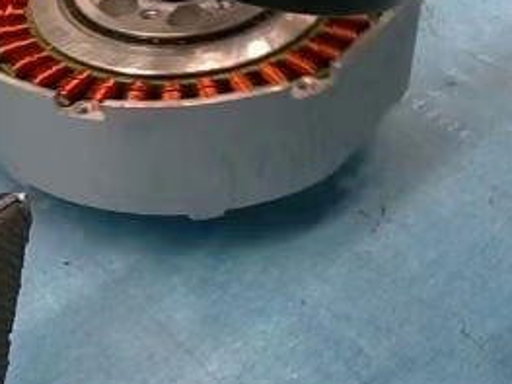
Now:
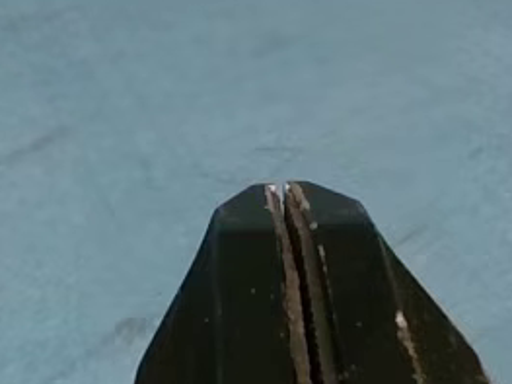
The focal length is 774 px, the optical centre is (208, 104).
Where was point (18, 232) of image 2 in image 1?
out of view
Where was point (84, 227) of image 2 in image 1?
out of view
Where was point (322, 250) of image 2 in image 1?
on the gripper
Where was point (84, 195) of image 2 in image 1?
out of view
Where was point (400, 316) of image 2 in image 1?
on the gripper
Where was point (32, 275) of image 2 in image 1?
out of view
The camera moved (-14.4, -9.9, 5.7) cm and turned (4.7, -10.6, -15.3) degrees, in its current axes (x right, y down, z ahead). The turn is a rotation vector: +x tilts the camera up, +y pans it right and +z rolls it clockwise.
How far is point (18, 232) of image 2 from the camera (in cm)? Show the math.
In image 1: out of view, so can't triangulate
Depth by eye ≈ 18.2 cm
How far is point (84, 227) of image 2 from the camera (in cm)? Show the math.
In image 1: out of view, so can't triangulate
Depth by eye ≈ 18.5 cm
